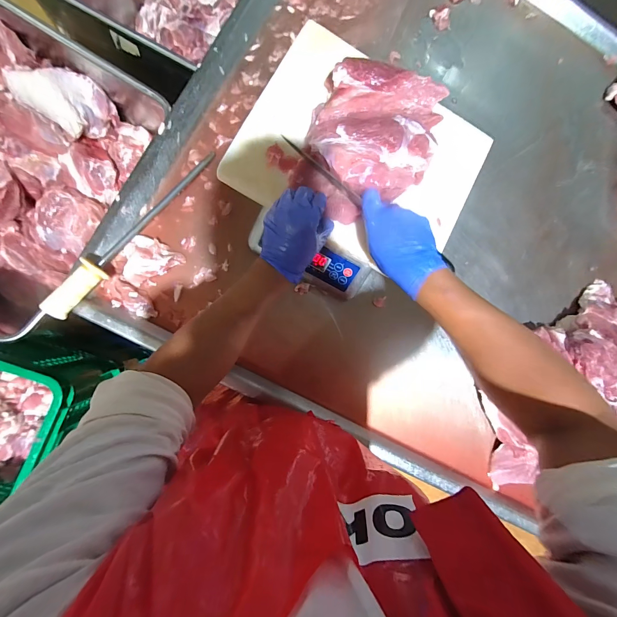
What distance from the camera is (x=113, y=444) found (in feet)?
0.797

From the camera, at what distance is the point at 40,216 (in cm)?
81.0

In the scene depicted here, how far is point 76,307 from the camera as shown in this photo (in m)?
0.508

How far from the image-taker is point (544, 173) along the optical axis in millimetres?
676

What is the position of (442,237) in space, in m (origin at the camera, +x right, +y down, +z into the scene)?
(0.220, -0.116, 0.489)

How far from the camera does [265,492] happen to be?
0.237m

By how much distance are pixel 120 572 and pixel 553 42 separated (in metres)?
1.172

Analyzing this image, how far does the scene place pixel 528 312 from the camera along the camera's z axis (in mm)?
665

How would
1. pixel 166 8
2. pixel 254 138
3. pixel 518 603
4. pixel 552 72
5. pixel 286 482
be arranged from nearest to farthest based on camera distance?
pixel 518 603
pixel 286 482
pixel 254 138
pixel 552 72
pixel 166 8

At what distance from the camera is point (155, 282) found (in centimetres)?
55.6

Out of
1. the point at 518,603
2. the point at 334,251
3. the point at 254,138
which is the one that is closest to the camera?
the point at 518,603

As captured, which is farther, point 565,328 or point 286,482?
point 565,328

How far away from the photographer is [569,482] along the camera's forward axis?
0.224 m

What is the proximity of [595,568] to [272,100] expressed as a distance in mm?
603

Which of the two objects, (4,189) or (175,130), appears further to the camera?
(4,189)

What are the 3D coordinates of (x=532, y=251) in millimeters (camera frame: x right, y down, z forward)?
(502, -128, 669)

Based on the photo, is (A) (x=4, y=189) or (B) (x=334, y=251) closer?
(B) (x=334, y=251)

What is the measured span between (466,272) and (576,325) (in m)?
0.254

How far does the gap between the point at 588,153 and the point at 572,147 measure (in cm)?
4.6

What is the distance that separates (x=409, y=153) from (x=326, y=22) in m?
0.454

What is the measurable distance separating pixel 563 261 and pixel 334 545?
79.8 cm

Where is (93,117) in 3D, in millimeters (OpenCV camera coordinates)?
(-589, -524, 819)

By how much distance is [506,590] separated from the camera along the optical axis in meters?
0.149
